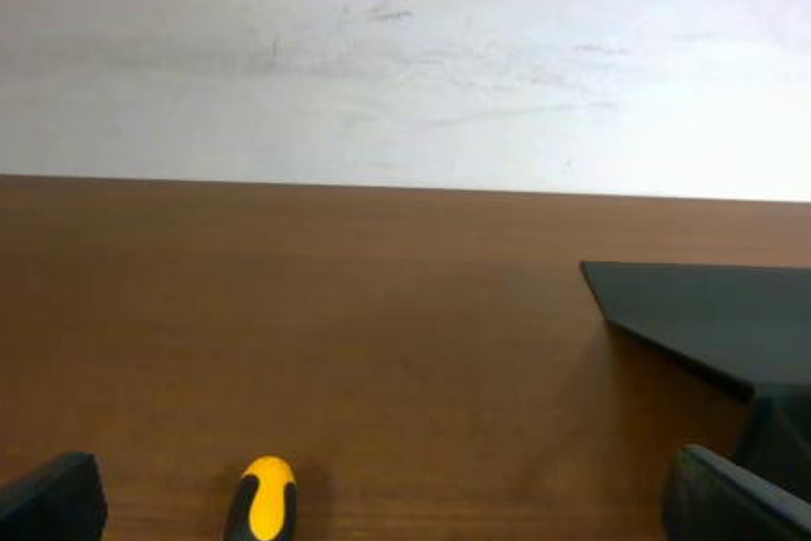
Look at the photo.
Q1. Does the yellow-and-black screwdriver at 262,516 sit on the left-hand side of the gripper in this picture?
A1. Yes.

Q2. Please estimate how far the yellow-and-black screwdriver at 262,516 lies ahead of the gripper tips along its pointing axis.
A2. The yellow-and-black screwdriver at 262,516 is 4.2 in ahead.

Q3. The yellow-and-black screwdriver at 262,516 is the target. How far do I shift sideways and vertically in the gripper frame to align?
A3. It's 2.1 in to the left and 5.1 in down.

